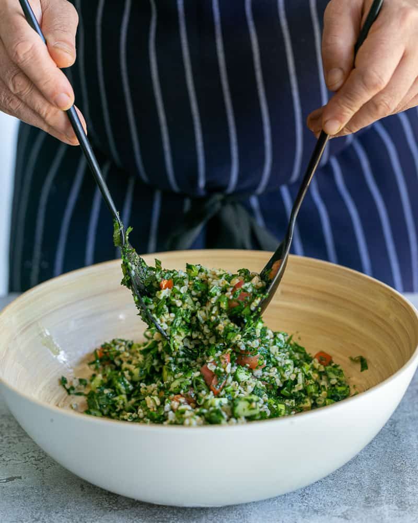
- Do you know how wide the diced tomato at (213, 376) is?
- 18 millimeters
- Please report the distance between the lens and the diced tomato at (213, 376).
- 605 millimeters
